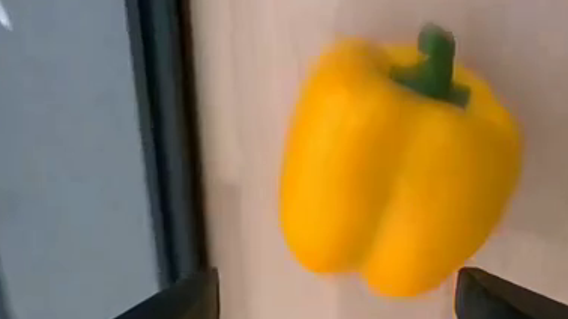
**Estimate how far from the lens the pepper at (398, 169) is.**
Close to 0.134 m.

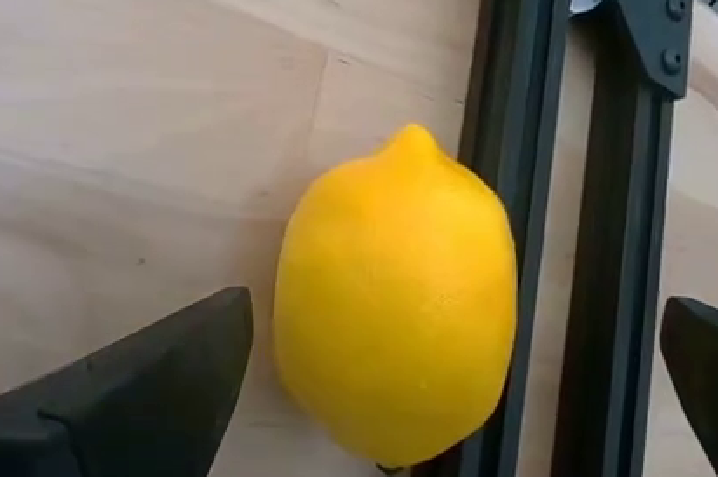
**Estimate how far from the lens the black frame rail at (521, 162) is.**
Close to 0.170 m.

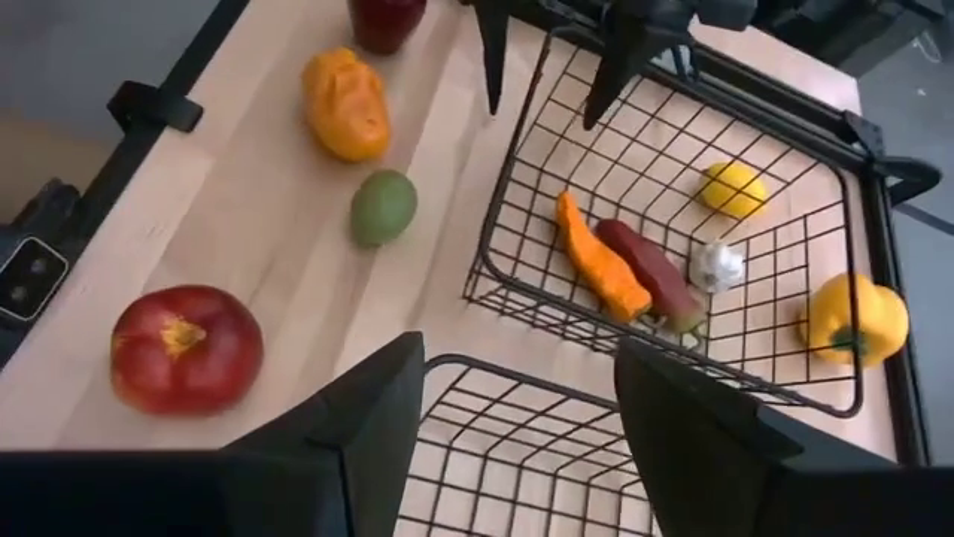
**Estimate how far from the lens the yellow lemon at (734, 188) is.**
Close to 0.475 m.

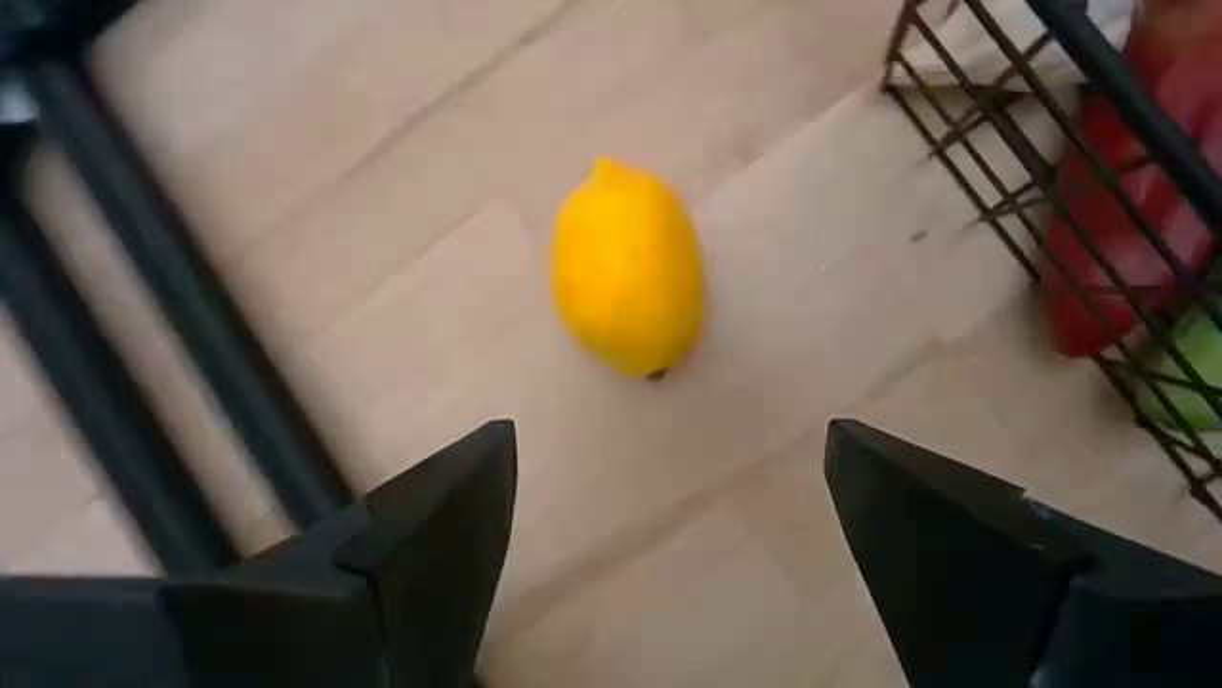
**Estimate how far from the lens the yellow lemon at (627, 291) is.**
Close to 0.184 m.

